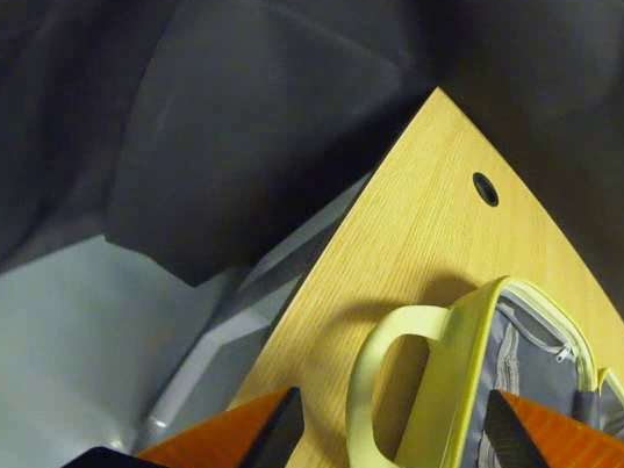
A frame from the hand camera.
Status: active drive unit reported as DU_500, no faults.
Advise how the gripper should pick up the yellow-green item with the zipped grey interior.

Grasp it gently by its curved loop handle and lift slowly so it stays steady.

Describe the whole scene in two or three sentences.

A light wooden table with a small dark round hole near one corner holds a yellow-green case-like item with a loop handle and a grey zipped interior. Dark fabric hangs behind the table, and a grey floor and metal table leg show at the left. Two orange gripper fingers reach in from the bottom edge.

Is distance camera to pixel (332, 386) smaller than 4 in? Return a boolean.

False

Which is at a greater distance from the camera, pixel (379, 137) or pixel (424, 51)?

That's pixel (379, 137).

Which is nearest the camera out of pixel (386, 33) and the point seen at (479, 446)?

the point seen at (479, 446)

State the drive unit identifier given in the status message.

DU_500

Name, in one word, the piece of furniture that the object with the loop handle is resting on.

Table

